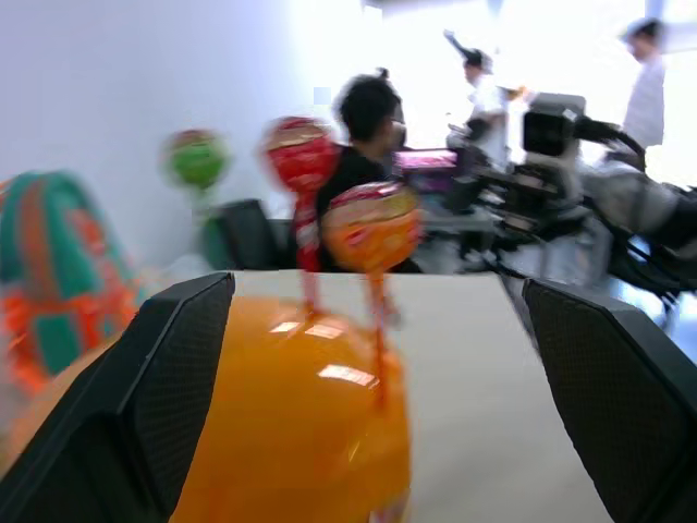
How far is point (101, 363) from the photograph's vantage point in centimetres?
6.1

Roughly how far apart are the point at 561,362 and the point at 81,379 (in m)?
0.083

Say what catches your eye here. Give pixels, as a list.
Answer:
- orange-pink lollipop (370, 228)

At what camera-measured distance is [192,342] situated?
0.248ft

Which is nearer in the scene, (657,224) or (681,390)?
(681,390)

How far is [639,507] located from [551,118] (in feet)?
1.134

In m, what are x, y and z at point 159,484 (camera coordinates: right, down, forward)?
(-0.028, 0.033, 0.064)

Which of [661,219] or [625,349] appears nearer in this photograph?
[625,349]

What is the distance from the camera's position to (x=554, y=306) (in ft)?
0.285

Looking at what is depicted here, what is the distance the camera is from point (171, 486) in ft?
0.225

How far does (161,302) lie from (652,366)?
0.078m

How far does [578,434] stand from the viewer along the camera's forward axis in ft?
0.256

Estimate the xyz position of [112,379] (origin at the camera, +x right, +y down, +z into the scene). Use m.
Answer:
(-0.032, 0.016, 0.058)

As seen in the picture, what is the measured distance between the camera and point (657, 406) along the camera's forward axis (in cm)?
6.1

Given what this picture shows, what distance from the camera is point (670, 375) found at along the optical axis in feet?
0.199

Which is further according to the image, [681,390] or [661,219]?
[661,219]

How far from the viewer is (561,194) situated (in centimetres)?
38.0
